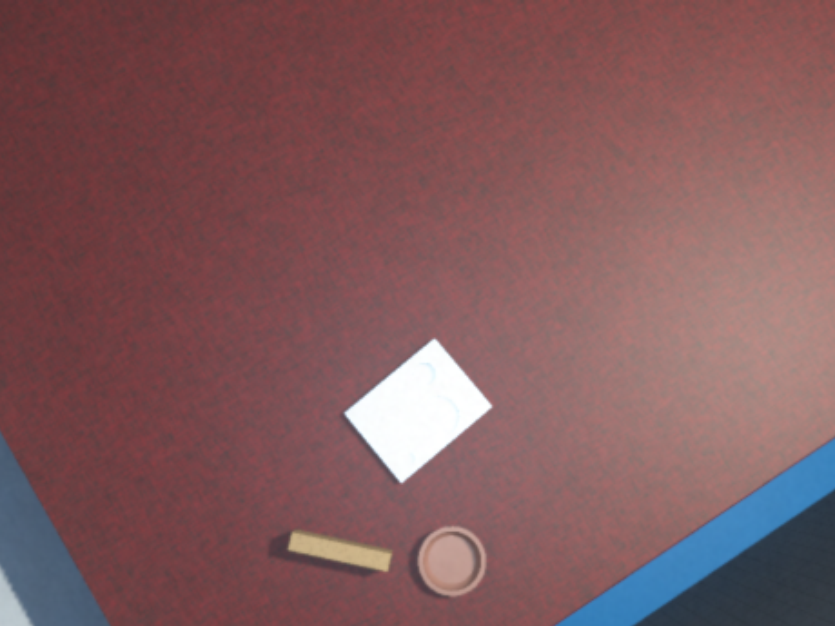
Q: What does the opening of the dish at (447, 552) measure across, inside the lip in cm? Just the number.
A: 5.8
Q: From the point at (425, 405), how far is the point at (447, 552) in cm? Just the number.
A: 15.0
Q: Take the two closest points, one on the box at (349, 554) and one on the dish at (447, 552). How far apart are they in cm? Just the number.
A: 2.7
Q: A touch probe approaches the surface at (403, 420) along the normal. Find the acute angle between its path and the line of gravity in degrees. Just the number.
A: 0
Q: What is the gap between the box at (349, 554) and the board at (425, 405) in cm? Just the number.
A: 6.8
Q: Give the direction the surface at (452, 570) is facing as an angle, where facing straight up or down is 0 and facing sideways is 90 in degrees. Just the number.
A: 0
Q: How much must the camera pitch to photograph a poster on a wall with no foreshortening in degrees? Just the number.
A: 81
